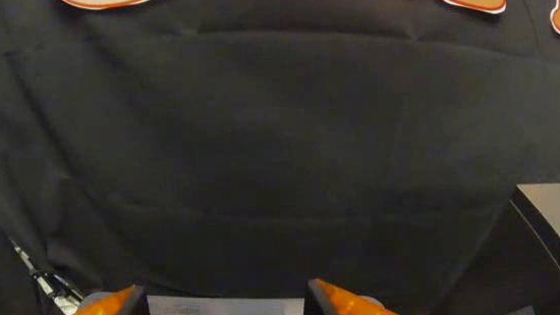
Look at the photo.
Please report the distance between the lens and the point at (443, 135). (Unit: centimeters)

About 51.8 cm

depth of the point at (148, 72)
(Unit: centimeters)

About 44.3 cm

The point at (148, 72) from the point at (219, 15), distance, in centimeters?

About 14.5 cm

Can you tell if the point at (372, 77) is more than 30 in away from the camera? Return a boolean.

False

